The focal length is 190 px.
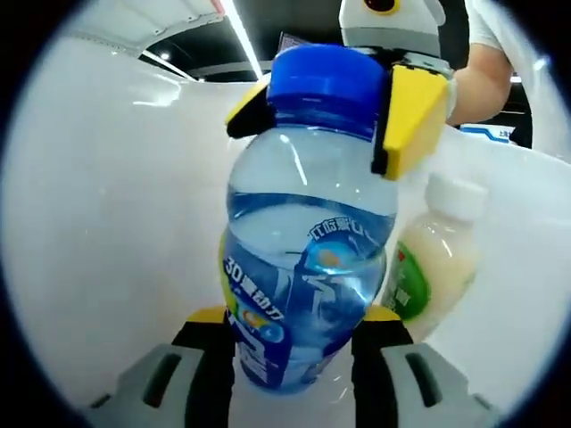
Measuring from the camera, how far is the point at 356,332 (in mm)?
75

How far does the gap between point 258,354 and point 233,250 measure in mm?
51

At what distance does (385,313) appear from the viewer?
85 millimetres

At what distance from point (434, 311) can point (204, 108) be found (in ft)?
0.63

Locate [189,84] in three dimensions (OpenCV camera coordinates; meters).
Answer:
(-0.072, -0.093, 0.093)

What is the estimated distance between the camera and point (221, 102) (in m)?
0.10

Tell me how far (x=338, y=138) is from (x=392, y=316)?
0.09 m

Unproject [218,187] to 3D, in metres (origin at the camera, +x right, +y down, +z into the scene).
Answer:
(-0.050, -0.020, 0.120)

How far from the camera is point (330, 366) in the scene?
0.12 meters

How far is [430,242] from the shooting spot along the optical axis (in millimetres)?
78

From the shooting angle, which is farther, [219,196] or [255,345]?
[219,196]

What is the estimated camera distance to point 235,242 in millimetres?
61

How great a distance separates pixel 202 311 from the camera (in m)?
0.09

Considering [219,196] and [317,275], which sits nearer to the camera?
[317,275]

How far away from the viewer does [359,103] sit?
46 millimetres

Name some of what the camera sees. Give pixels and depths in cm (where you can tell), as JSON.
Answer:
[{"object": "white counter", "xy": [107, 232]}, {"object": "small milky drink bottle", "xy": [435, 259], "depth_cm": 7.4}, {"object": "clear water bottle", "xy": [303, 259]}]

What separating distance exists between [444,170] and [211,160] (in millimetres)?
192

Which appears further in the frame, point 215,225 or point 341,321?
point 215,225
